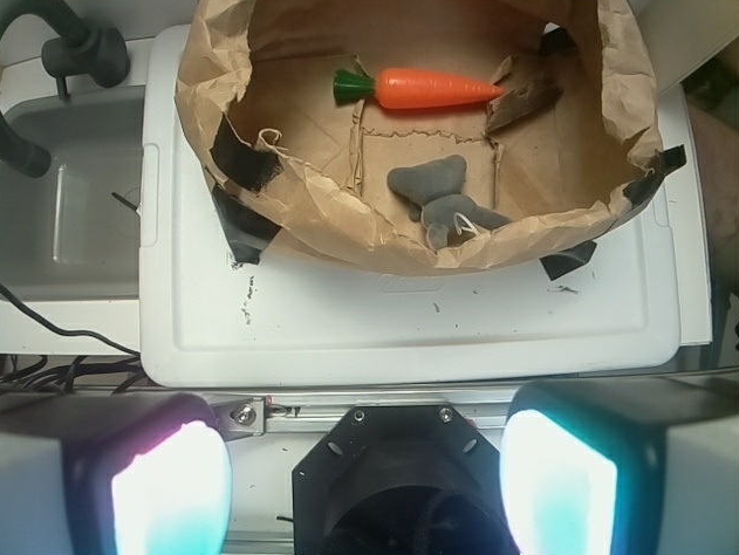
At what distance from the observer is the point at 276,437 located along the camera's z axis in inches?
11.40

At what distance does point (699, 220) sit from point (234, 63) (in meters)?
0.359

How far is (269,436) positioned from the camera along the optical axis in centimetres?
29.0

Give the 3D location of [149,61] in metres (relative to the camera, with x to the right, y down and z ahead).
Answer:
(-0.181, -0.179, 0.298)

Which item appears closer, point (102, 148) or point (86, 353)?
point (86, 353)

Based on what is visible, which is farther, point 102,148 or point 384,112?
point 102,148

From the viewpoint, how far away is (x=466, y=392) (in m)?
0.282

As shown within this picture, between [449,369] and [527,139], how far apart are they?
0.185 m

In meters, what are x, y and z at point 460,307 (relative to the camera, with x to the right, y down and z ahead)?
(0.067, 0.022, 0.286)

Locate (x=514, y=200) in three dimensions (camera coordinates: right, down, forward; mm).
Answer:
(108, -57, 291)

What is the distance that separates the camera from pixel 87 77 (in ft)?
1.021

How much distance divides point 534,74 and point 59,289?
1.529 feet

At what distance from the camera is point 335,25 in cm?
28.9

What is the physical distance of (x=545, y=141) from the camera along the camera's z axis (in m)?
0.298

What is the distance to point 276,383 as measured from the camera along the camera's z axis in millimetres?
277

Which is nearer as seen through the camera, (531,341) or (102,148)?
(531,341)

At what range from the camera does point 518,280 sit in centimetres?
28.9

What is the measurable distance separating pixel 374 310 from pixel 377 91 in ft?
0.532

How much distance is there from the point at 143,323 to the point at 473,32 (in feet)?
1.115

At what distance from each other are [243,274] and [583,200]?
0.257 metres

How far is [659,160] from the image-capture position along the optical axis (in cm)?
18.8
